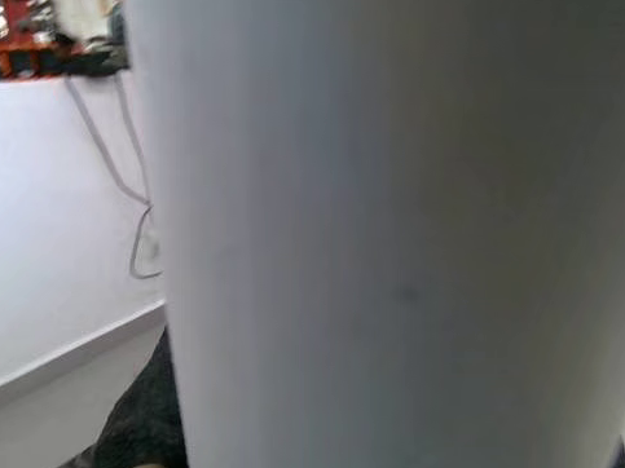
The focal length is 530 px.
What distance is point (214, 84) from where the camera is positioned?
0.05 meters

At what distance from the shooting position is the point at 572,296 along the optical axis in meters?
0.05

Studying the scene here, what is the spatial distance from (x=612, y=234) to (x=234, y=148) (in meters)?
0.04

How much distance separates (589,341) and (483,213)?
0.73 inches

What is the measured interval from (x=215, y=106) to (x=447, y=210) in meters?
0.02

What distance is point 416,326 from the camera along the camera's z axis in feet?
0.16

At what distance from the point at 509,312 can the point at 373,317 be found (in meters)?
0.01

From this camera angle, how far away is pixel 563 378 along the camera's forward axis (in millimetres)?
53

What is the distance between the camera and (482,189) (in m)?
0.04

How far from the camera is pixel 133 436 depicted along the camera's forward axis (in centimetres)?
6.7

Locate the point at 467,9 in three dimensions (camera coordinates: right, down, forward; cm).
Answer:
(1.2, -1.7, 4.1)

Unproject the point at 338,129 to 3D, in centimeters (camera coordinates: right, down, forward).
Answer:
(0.2, -0.9, 4.4)

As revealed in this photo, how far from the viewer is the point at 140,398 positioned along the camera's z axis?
2.76 inches

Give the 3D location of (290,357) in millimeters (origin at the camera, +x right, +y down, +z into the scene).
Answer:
(-2, 12, 52)

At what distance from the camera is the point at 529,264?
0.05m

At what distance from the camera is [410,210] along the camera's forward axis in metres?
0.04
